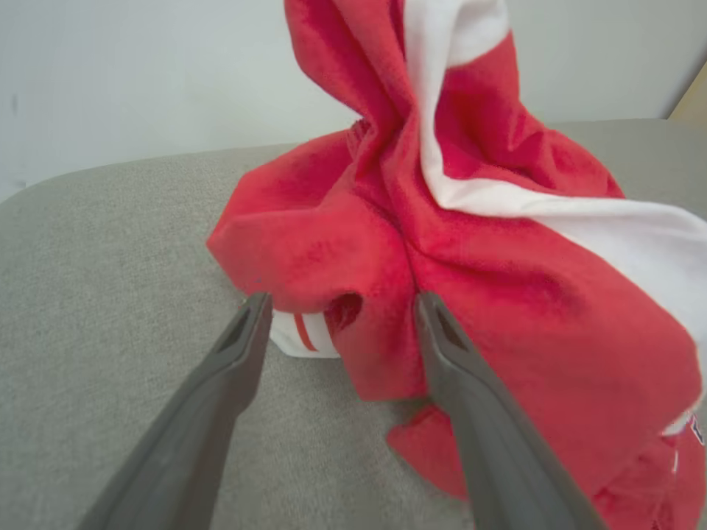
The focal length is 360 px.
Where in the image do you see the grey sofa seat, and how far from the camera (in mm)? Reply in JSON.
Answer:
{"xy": [91, 294], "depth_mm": 180}

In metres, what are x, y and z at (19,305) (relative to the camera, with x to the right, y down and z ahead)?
(-0.172, 0.020, 0.178)

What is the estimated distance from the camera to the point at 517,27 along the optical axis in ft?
1.62

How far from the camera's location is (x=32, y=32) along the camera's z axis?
339 mm

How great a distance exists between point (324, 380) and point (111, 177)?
0.722 feet

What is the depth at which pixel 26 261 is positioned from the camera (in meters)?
0.20

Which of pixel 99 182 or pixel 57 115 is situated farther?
pixel 57 115

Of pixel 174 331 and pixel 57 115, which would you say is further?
pixel 57 115

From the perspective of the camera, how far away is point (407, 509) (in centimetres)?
11.8

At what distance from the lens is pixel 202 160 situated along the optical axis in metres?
0.27

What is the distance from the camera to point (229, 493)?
0.12m

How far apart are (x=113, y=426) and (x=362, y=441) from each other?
0.10 metres

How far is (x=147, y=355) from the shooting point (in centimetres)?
15.6

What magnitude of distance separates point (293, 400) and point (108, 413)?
0.243 ft

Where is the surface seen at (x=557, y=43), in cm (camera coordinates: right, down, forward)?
(29.7, -32.3, 53.3)

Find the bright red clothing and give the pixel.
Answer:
(473, 258)

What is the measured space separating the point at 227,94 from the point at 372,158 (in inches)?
14.99

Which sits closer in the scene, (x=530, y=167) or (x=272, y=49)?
(x=530, y=167)

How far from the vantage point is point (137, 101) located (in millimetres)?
409
